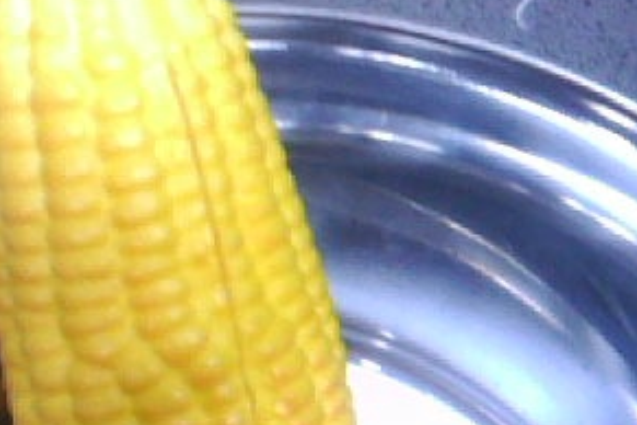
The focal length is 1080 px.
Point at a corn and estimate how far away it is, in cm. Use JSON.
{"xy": [163, 316], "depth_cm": 12.7}
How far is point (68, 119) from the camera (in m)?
0.12
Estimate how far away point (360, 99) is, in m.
0.19
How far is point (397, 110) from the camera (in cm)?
18.9
